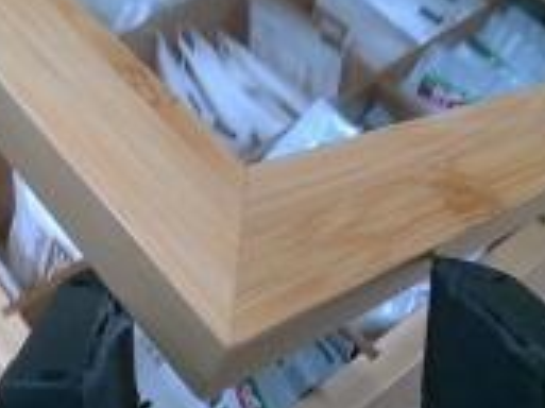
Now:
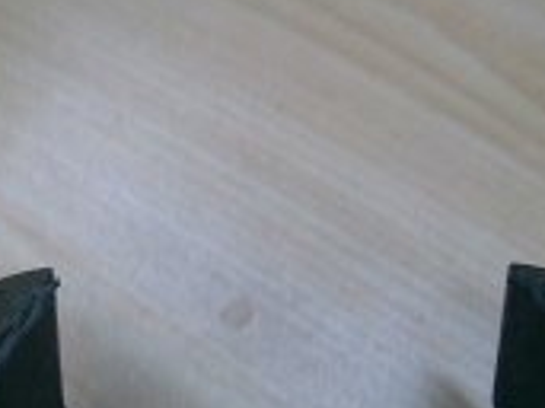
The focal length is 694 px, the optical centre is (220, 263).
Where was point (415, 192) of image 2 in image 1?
out of view
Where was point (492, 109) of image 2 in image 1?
out of view
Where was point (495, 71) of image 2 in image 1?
out of view
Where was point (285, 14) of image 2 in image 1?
out of view
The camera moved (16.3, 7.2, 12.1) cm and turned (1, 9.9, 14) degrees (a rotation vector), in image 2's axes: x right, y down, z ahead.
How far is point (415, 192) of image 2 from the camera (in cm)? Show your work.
In image 1: out of view, so can't triangulate
Depth ~ 13.1 cm
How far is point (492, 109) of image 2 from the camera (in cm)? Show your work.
In image 1: out of view, so can't triangulate
Depth ~ 14.3 cm
